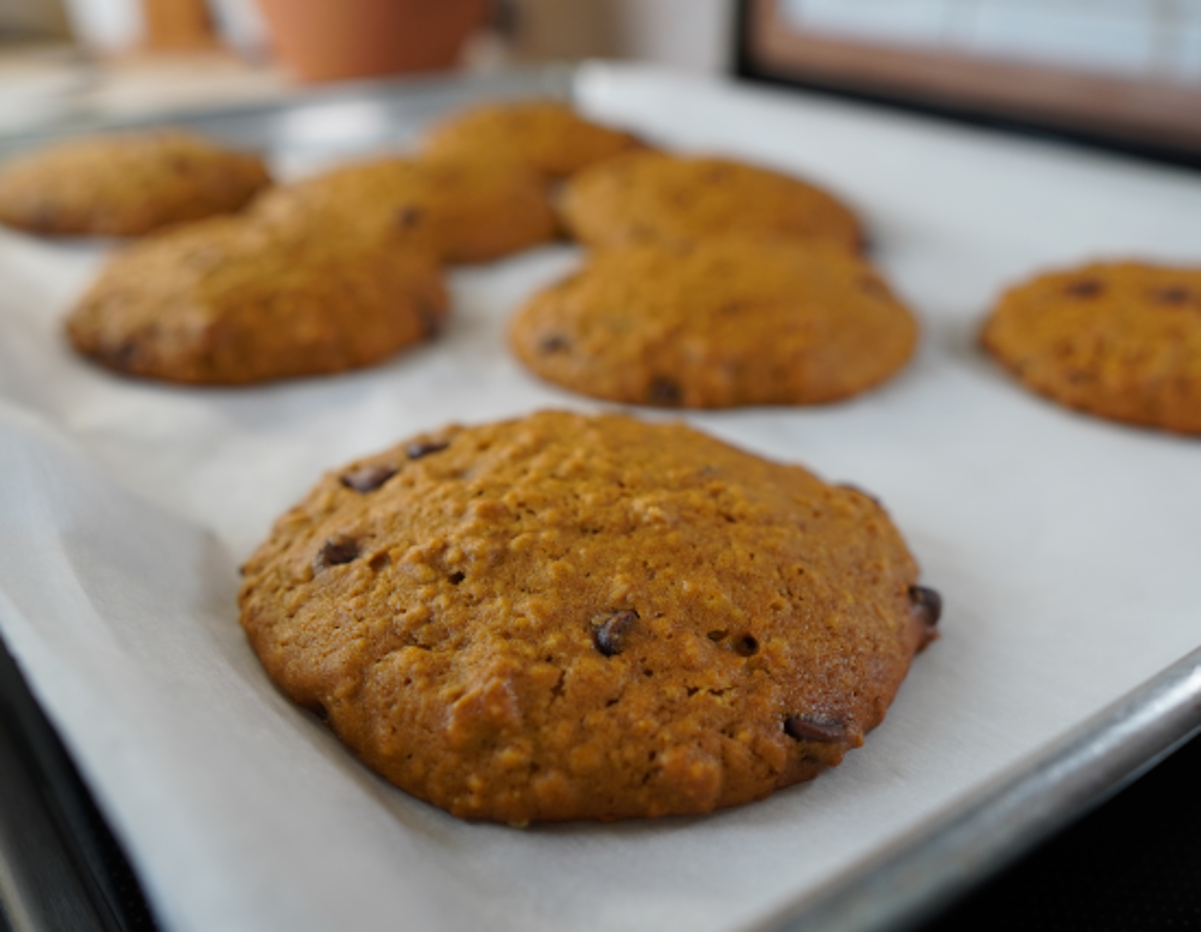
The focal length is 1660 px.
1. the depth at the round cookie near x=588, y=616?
~186 mm
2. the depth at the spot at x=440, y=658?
~183 mm
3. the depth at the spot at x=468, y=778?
~173 mm
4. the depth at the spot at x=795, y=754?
~177 mm
